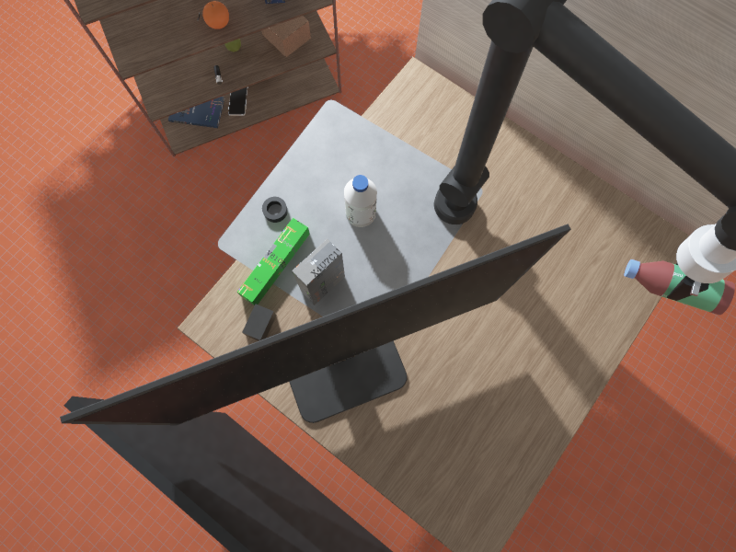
Straight-line distance, the box at <320, 271> to the block at <259, 323>: 19 cm.
The depth of the box at <320, 271> is 97 cm.
In this photo, of the block at <259, 323> and the point at <610, 471>, the one closer to the camera is the block at <259, 323>.
The point at <367, 381> sits 107 cm from the camera.
